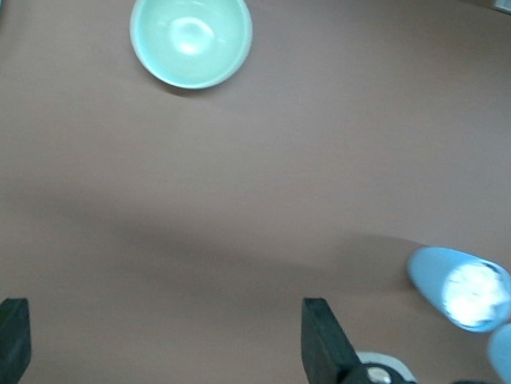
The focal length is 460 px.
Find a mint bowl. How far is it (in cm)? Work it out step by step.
Pixel: (190, 20)
Opposite edges: (130, 29), (251, 29)
Size in the image = 251 − 130 = 121 px
Real size ≈ 14.1 cm
Depth = focal length × real size ÷ size in the image = 460 × 14.1 ÷ 121 = 53.6 cm
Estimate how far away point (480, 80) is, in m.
0.600
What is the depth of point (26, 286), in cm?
58.2
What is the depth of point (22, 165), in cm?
57.9
